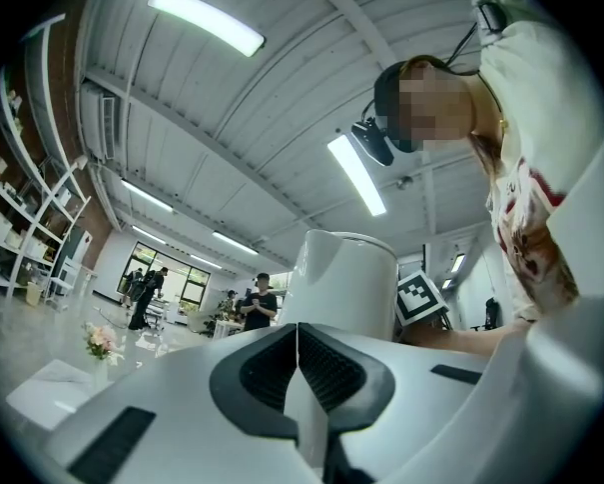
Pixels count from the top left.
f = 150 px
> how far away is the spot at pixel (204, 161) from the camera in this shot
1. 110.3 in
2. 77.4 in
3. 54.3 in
2
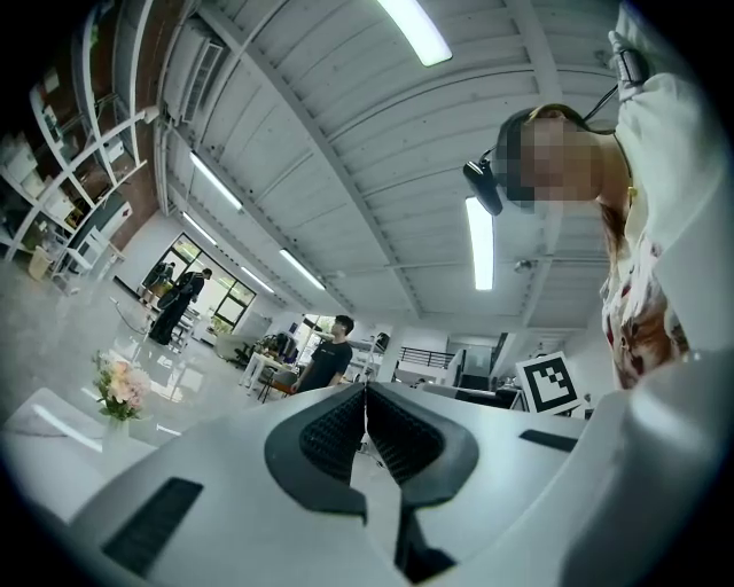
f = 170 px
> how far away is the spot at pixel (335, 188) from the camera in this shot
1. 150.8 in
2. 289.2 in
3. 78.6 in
3
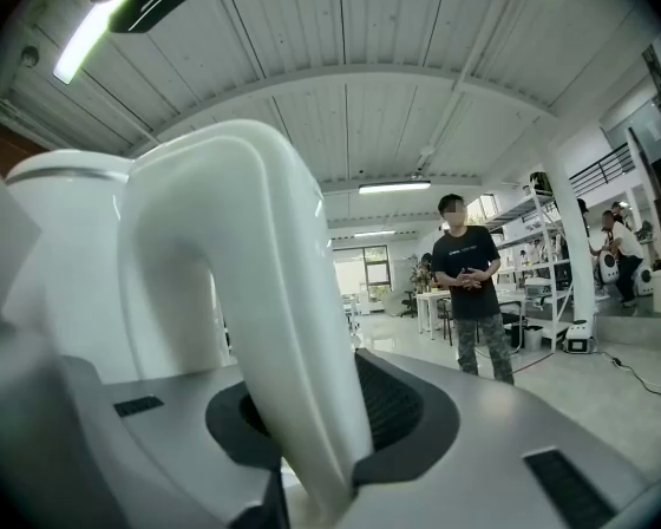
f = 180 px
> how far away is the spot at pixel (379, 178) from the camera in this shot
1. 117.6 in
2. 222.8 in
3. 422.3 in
1
